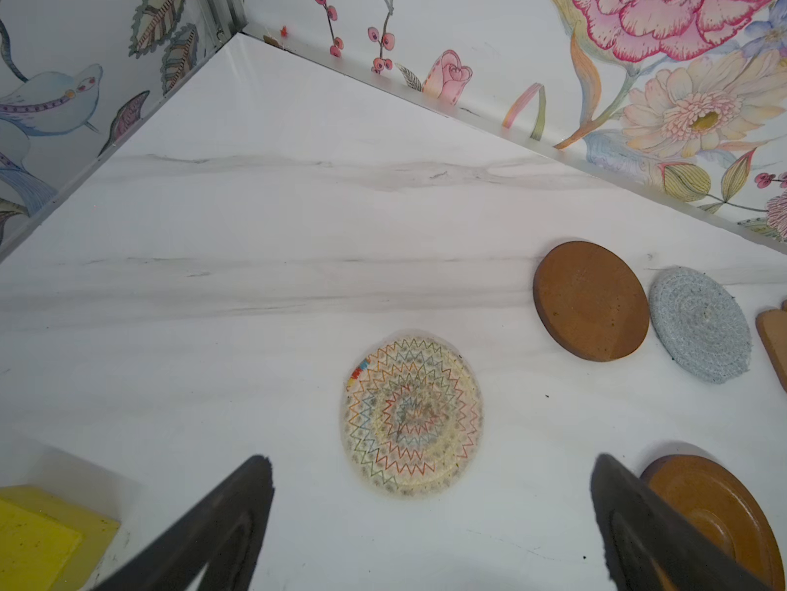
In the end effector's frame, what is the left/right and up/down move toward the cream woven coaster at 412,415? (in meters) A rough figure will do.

0.01 to the left, 0.10 down

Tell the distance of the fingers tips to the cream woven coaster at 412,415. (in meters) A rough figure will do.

0.15

